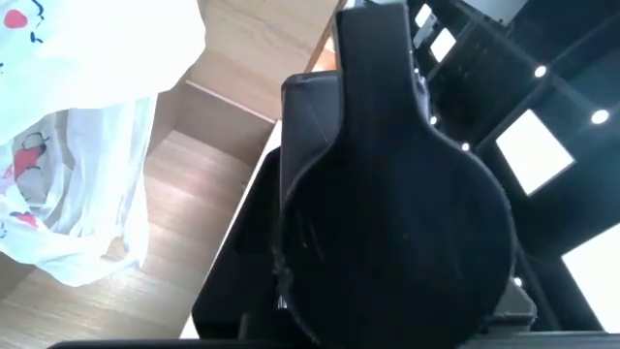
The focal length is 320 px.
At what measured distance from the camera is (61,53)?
0.729 ft

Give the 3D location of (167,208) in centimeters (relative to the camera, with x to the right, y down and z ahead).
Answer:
(-29.3, 7.4, 65.2)

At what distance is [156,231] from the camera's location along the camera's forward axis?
1.993ft

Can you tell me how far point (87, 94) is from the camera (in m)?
0.24

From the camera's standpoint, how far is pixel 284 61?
71.5 cm

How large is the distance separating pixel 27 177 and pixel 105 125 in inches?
4.14

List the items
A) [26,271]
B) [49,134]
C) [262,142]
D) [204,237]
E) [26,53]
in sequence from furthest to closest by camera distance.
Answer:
[262,142]
[204,237]
[26,271]
[49,134]
[26,53]

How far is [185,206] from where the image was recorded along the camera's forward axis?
675 millimetres

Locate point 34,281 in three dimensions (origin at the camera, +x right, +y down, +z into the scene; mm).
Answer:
(-407, 162, 464)

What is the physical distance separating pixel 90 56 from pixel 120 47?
0.02m

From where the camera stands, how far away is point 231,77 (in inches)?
29.23

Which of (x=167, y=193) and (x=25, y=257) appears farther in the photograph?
(x=167, y=193)

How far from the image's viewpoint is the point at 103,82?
248 mm

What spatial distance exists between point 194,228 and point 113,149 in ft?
0.94

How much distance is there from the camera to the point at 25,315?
43.2 centimetres

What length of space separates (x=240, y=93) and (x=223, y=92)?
0.04 meters

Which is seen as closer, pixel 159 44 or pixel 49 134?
pixel 159 44
